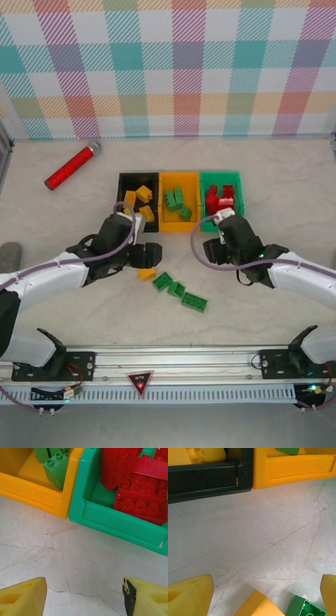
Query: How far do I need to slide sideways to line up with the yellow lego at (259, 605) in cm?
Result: left 0.7cm
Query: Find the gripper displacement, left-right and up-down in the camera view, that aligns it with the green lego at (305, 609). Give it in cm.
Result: right 4.1cm and down 7.3cm
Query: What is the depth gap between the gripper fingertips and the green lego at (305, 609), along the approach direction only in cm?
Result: 3.2cm
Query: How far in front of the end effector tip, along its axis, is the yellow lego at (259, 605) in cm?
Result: 1.4cm
